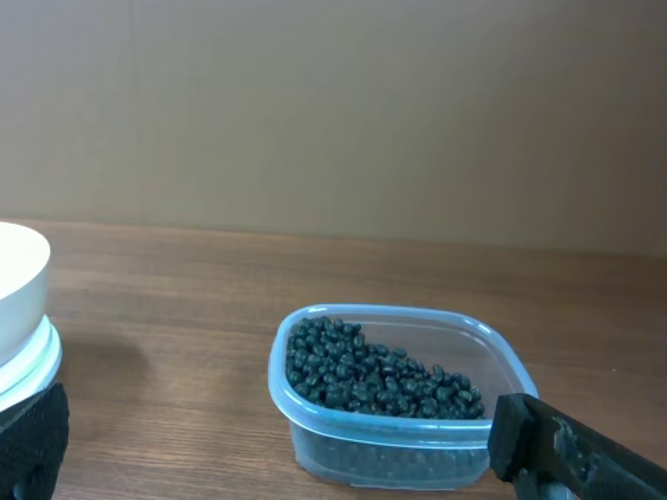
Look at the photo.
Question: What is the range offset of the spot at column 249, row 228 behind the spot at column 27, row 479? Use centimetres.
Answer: 55.2 centimetres

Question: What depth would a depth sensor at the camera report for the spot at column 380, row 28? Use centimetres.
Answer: 52.8 centimetres

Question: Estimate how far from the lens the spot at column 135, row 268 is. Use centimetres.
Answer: 50.3 centimetres

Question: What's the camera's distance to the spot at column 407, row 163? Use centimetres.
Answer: 60.0 centimetres

